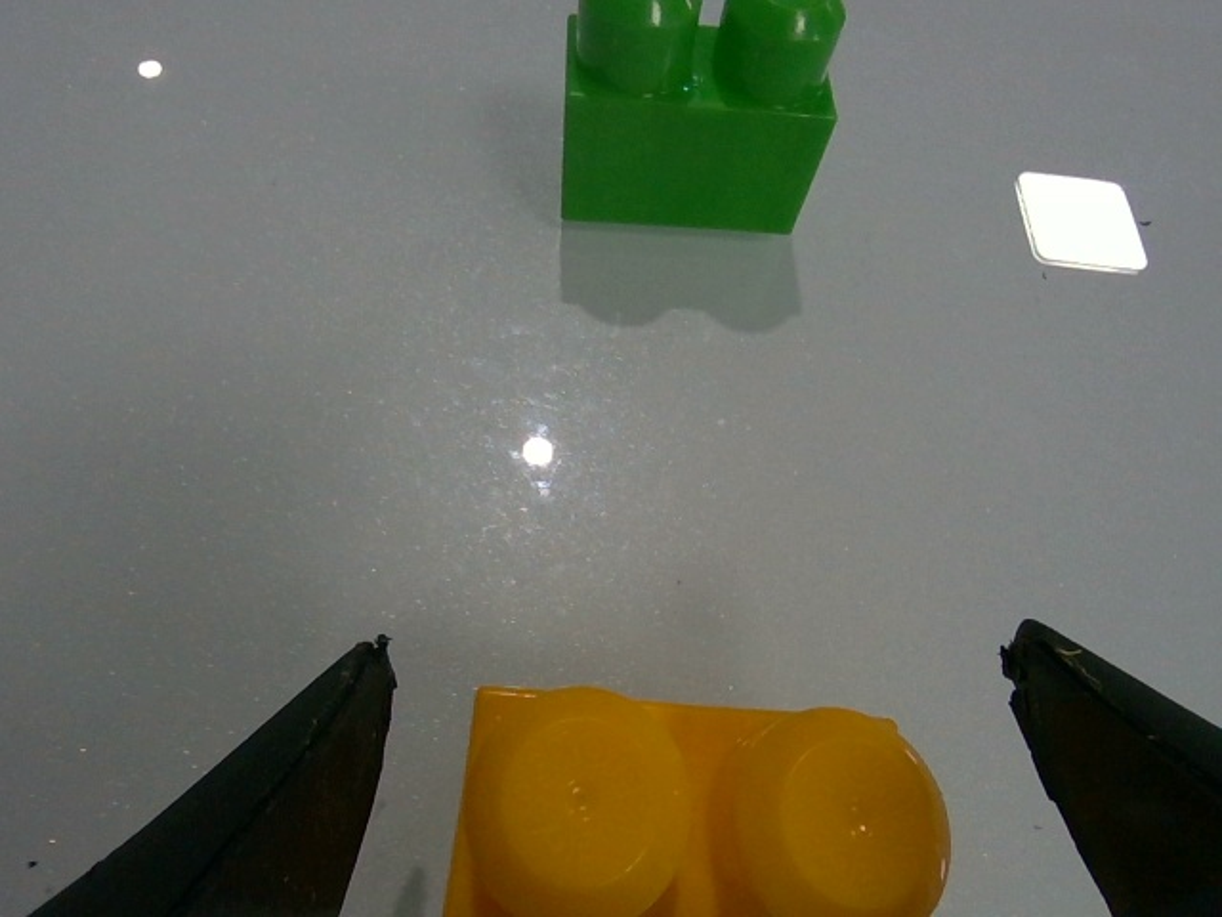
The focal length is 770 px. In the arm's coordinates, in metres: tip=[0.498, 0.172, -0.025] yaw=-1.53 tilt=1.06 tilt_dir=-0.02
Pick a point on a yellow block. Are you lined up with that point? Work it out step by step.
Yellow block: at (697, 805)
Where the gripper would land if lowered straight down: (619, 725)
Offset right in the picture ≈ 0.002 m
Offset up in the picture ≈ -0.021 m
Picture right, in the arm's axes = (cos(yaw), sin(yaw)) = (cos(-1.53), sin(-1.53)) = (0.041, -0.999)
Picture up, in the arm's axes = (-sin(yaw), cos(yaw)) = (0.999, 0.041)
Move = offset right × picture right + offset up × picture up = 0.002 × (0.041, -0.999) + (-0.021) × (0.999, 0.041) = (-0.021, -0.003) m
Target = tip + move = (0.498, 0.172) + (-0.021, -0.003) = (0.477, 0.169) m
Length of the move = √((-0.021)² + (-0.003)²) = 0.021 m
Lined up (within 0.02 m)? 0.021 ≥ 0.02, so no
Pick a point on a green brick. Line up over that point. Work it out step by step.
Green brick: at (697, 115)
Where the gripper would land if lowered straight down: (619, 725)
Offset right in the picture ≈ 0.011 m
Offset up in the picture ≈ 0.126 m
Picture right, in the arm's axes = (cos(yaw), sin(yaw)) = (cos(-1.53), sin(-1.53)) = (0.041, -0.999)
Picture up, in the arm's axes = (-sin(yaw), cos(yaw)) = (0.999, 0.041)
Move = offset right × picture right + offset up × picture up = 0.011 × (0.041, -0.999) + 0.126 × (0.999, 0.041) = (0.126, -0.006) m
Target = tip + move = (0.498, 0.172) + (0.126, -0.006) = (0.624, 0.166) m
Length of the move = √(0.126² + (-0.006)²) = 0.126 m
Lined up before moving (within 0.02 m)? 0.126 ≥ 0.02, so no
